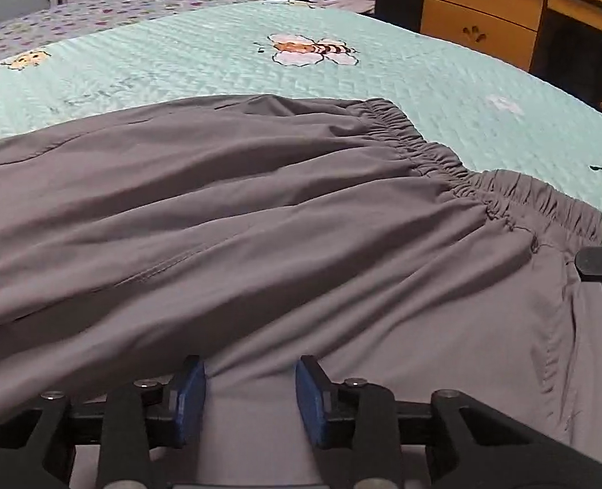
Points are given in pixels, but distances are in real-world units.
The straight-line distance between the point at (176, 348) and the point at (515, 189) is eight inches.
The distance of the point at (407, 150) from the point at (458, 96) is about nine inches.
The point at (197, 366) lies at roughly five inches from the camera.
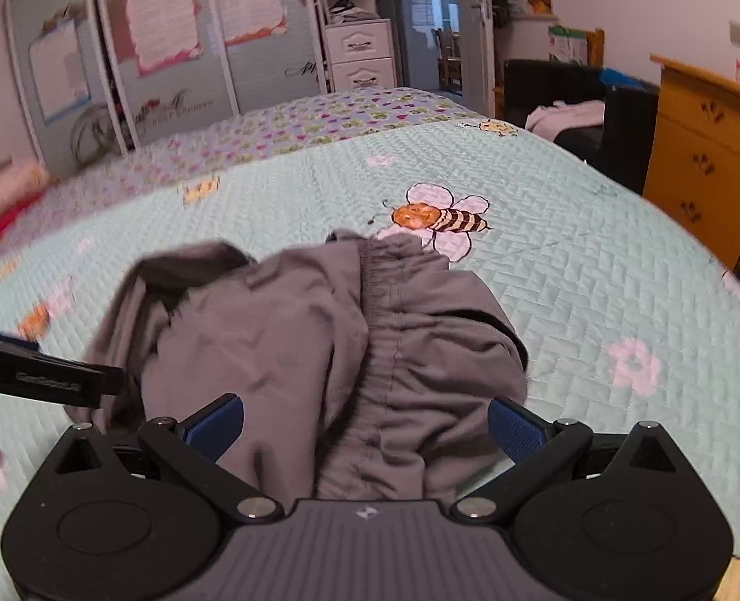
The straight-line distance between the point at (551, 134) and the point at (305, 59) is sixty-one inches.
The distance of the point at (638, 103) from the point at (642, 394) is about forty-one inches.
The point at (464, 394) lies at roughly seven inches from the camera.
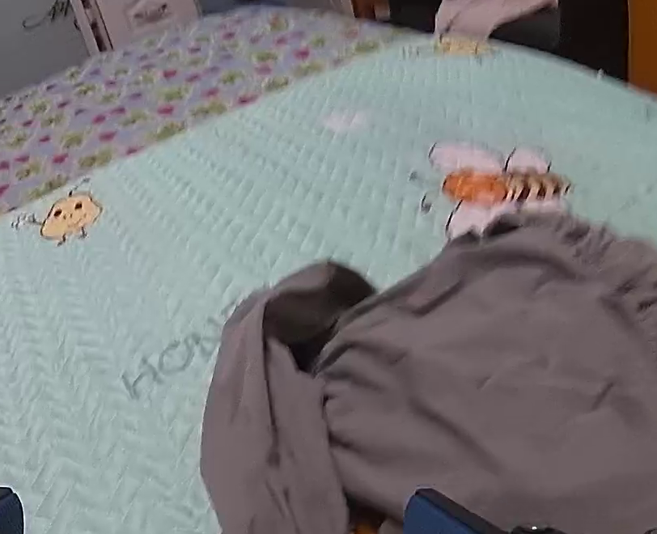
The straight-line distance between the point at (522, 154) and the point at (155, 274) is fourteen inches.
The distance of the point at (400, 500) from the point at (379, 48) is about thirty-one inches.
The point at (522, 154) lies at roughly twenty-two inches from the camera.
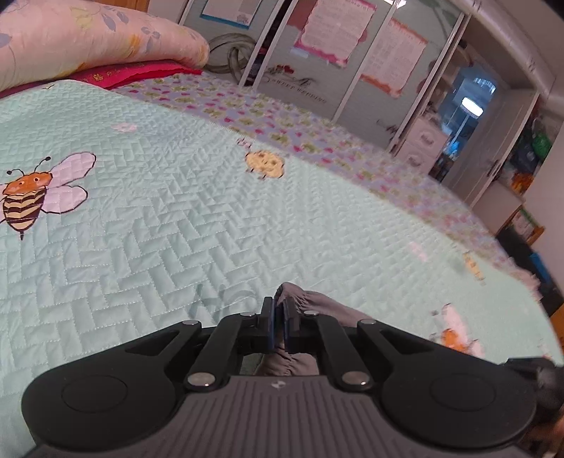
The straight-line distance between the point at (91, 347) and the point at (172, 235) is five inches.
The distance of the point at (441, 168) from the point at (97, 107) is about one hundred forty-nine inches.
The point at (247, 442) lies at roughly two inches from the camera.
